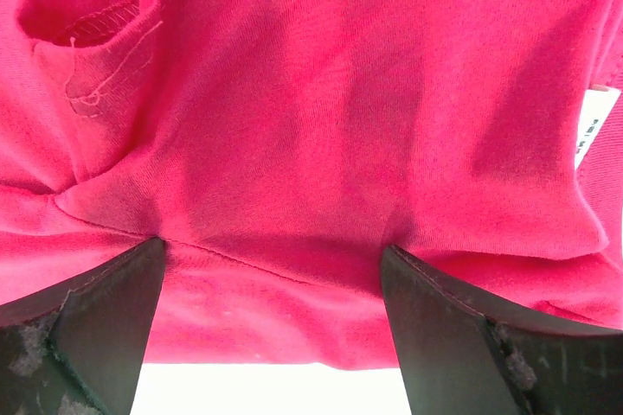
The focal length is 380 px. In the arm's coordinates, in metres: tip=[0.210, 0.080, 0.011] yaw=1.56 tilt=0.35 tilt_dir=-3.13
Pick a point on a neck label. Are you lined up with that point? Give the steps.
Neck label: at (591, 130)
Going straight down, the gripper lands at: (273, 251)
Error right in the image ≈ 0.100 m
Error up in the image ≈ 0.053 m
Image right, in the arm's axes = (cos(yaw), sin(yaw)) = (cos(1.56), sin(1.56)) = (0.011, 1.000)
Image up, in the arm's axes = (-sin(yaw), cos(yaw)) = (-1.000, 0.011)
Move = error right × image right + error up × image up = 0.100 × (0.011, 1.000) + 0.053 × (-1.000, 0.011) = (-0.052, 0.101) m
New position = tip + move = (0.210, 0.080) + (-0.052, 0.101) = (0.158, 0.181) m
Length of the move = √((-0.052)² + 0.101²) = 0.114 m
Lined up (within 0.02 m)? 0.114 ≥ 0.02, so no
